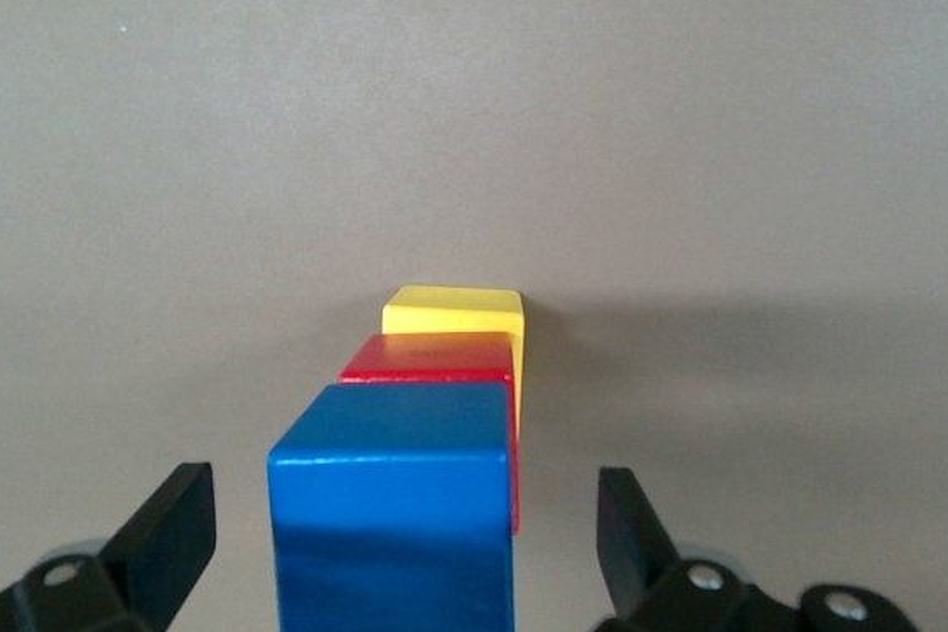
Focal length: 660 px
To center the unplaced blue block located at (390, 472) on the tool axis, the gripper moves 0.1 in to the left and 0.8 in up.
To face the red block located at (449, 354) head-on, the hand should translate 0.4 in to the right and 1.0 in up.
